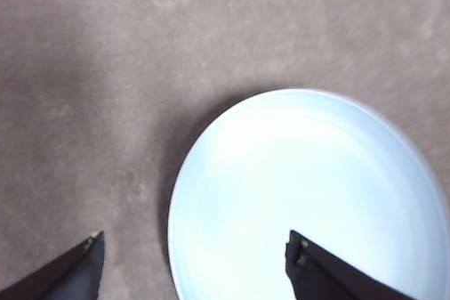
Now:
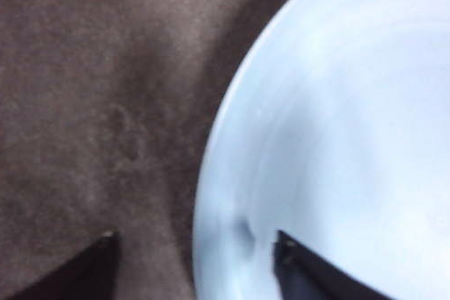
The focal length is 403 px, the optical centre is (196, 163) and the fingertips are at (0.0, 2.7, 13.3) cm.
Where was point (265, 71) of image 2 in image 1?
[203, 152]
